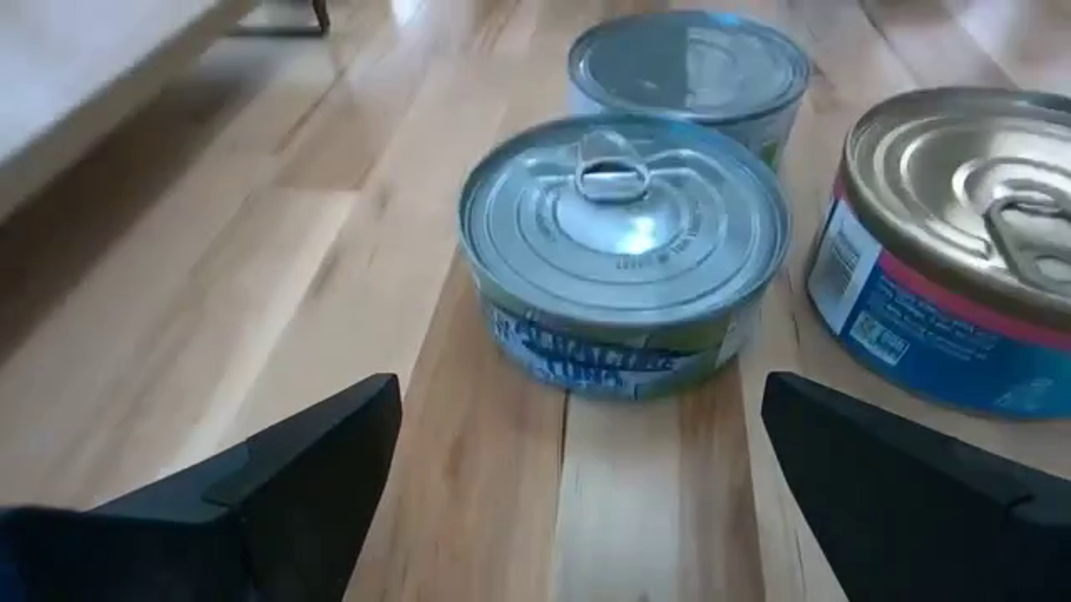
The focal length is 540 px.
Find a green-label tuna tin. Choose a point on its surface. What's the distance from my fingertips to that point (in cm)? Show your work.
Where the fingertips would meet: pixel (589, 400), depth ≈ 11.0 cm
Green-label tuna tin: pixel (623, 214), depth ≈ 13.5 cm
Forward = object depth − fingertip depth = 13.5 − 11.0 = 2.5 cm
Right of the fingertips ≈ 1.1 cm
Down from the fingertips ≈ -4.2 cm
Total distance = √(forward² + right² + down²) = √(2.5² + 1.1² + (-4.2)²) = 5.0 cm
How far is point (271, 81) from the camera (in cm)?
26.7
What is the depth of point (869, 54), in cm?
25.8
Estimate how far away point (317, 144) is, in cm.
22.7
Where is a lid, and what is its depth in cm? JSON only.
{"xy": [958, 156], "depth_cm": 13.4}
